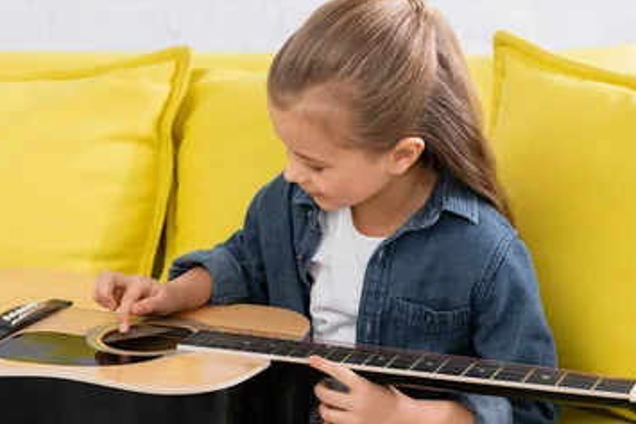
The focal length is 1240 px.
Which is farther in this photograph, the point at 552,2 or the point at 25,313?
the point at 552,2

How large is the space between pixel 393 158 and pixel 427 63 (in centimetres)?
12

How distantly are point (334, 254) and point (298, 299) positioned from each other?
9cm

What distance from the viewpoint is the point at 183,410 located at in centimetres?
136

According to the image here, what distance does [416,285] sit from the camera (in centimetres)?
150

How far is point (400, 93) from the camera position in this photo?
1.43 meters

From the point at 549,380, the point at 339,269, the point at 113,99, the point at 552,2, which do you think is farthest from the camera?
the point at 552,2

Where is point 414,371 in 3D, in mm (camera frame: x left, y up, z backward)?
(-106, -175, -1355)

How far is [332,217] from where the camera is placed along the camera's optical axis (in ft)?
5.25

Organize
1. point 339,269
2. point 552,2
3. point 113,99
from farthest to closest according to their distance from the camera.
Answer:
point 552,2
point 113,99
point 339,269

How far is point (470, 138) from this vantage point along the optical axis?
1.50 m

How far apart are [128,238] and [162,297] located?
310mm

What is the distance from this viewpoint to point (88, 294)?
1.73 m

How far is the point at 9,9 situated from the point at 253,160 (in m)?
0.96

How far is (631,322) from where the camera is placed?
155 cm

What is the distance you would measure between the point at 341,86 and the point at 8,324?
53cm

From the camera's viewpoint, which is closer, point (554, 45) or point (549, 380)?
point (549, 380)

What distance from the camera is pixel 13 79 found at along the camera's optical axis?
6.46 feet

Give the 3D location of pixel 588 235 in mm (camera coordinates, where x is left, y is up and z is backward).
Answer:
(-346, -30, -1580)

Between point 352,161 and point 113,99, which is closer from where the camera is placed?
point 352,161

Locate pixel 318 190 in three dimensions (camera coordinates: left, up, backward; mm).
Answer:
(0, 25, -1462)

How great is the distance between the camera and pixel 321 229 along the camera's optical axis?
1602mm

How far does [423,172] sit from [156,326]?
40cm
